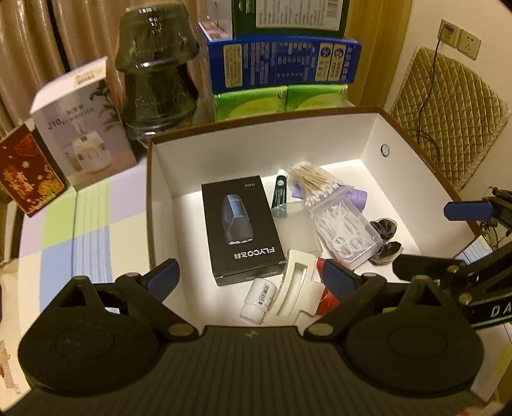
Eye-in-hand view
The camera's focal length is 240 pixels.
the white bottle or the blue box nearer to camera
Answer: the white bottle
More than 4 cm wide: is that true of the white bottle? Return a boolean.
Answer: false
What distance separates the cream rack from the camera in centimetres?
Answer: 24.8 cm
